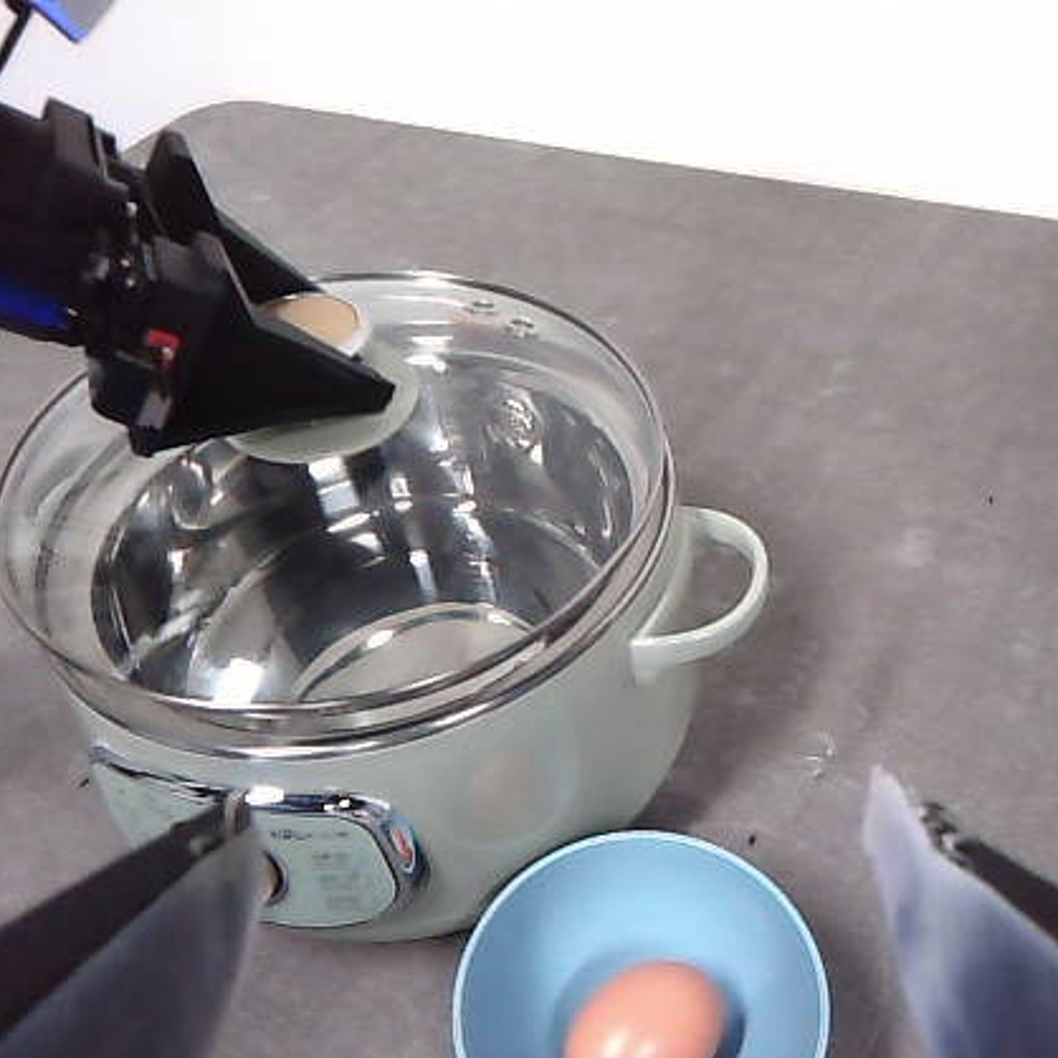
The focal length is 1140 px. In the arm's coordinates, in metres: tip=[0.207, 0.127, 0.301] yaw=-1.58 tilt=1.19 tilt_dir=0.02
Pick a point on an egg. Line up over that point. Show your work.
Egg: pixel (644, 1033)
Spot straight below the gripper: below the picture
Offset right in the picture ~ 0.008 m
Offset up in the picture ~ 0.098 m
Picture right, in the arm's axes = (cos(yaw), sin(yaw)) = (cos(-1.58), sin(-1.58)) = (-0.009, -1.000)
Picture up, in the arm's axes = (-sin(yaw), cos(yaw)) = (1.000, -0.009)
Move = offset right * picture right + offset up * picture up = 0.008 * (-0.009, -1.000) + 0.098 * (1.000, -0.009) = (0.098, -0.009) m
New position = tip + move = (0.207, 0.127) + (0.098, -0.009) = (0.305, 0.118) m
Length of the move = sqrt(0.098**2 + (-0.009)**2) = 0.098 m
Lined up before the move (within 0.02 m)? 0.098 >= 0.02, so no
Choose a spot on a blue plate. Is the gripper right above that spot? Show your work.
Blue plate: pixel (507, 1003)
Spot straight below the gripper: below the picture
Offset right in the picture ~ -0.038 m
Offset up in the picture ~ 0.115 m
Picture right, in the arm's axes = (cos(yaw), sin(yaw)) = (cos(-1.58), sin(-1.58)) = (-0.009, -1.000)
Picture up, in the arm's axes = (-sin(yaw), cos(yaw)) = (1.000, -0.009)
Move = offset right * picture right + offset up * picture up = -0.038 * (-0.009, -1.000) + 0.115 * (1.000, -0.009) = (0.115, 0.037) m
New position = tip + move = (0.207, 0.127) + (0.115, 0.037) = (0.322, 0.164) m
Length of the move = sqrt(0.115**2 + 0.037**2) = 0.121 m
Lined up (within 0.02 m)? 0.121 >= 0.02, so no
